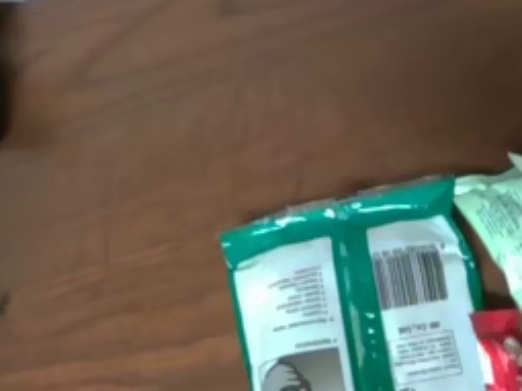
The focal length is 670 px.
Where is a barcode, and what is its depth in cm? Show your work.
Location: (406, 269)
Edge pixels: (375, 281), (442, 270)
Size in the image = √((442 − 375)² + (281 − 270)²) = 68 px
True size ≈ 3.6 cm
Depth = focal length × true size ÷ size in the image = 670 × 3.6 ÷ 68 = 35.5 cm
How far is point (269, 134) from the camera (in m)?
0.444
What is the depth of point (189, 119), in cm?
47.0
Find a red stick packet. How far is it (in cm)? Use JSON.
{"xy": [498, 324], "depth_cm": 33.5}
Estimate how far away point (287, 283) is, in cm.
36.5
